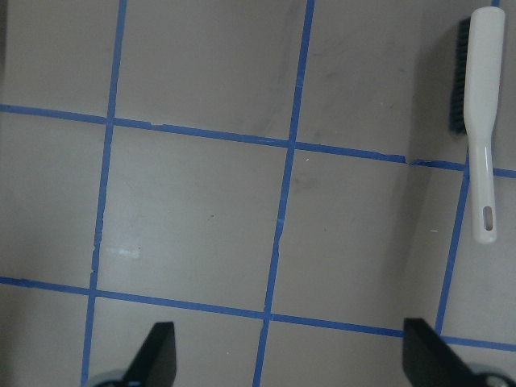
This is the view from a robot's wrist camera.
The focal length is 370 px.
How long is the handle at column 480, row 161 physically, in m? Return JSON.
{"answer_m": 0.123}
